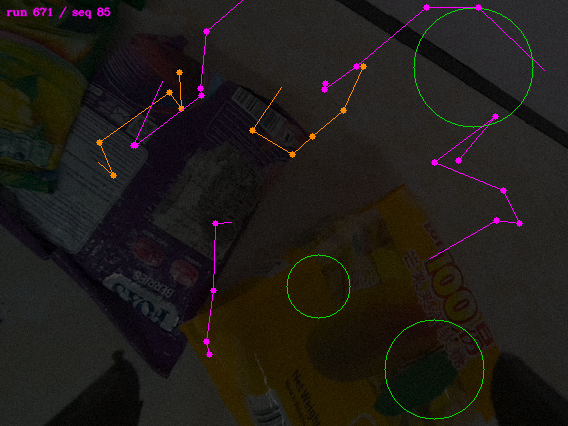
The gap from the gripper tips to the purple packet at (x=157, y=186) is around 13.9 centimeters.
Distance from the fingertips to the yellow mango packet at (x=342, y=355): 10.2 centimeters.
